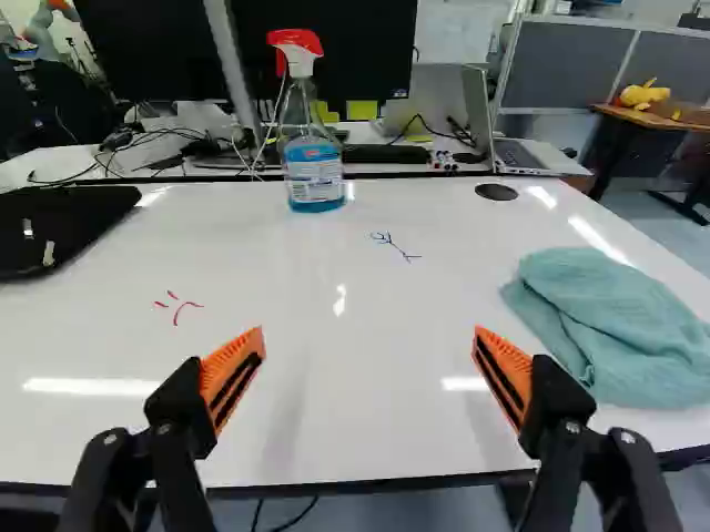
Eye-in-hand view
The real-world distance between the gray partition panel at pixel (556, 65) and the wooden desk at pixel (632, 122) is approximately 0.635 meters.
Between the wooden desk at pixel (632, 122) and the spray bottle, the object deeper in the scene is the wooden desk.
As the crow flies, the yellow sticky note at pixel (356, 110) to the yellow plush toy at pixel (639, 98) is 2.441 meters.
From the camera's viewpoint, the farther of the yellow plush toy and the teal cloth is the yellow plush toy.
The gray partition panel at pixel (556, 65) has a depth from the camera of 1.800 meters.
